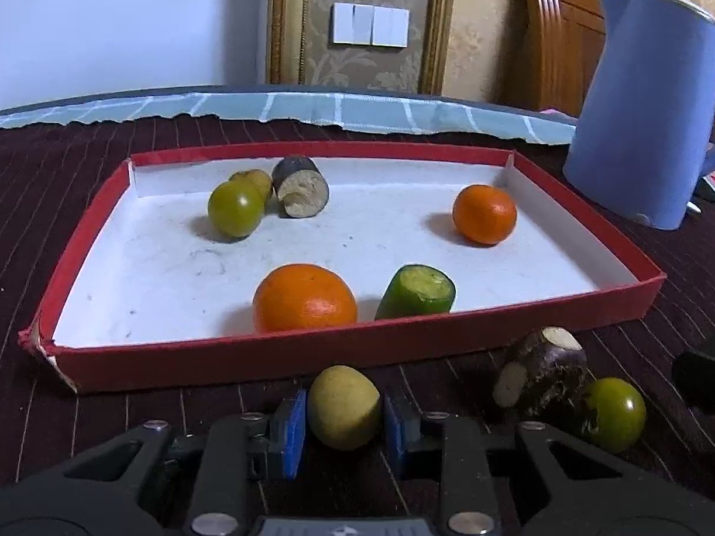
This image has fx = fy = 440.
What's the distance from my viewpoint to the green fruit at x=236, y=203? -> 24.1 cm.
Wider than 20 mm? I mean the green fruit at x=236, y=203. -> Yes.
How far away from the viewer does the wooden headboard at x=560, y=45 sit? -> 88.9 cm.
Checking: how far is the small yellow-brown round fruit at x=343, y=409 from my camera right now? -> 13.5 cm.
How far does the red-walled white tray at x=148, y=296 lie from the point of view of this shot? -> 20.7 cm.
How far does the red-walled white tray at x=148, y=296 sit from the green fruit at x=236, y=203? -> 7.3 cm.
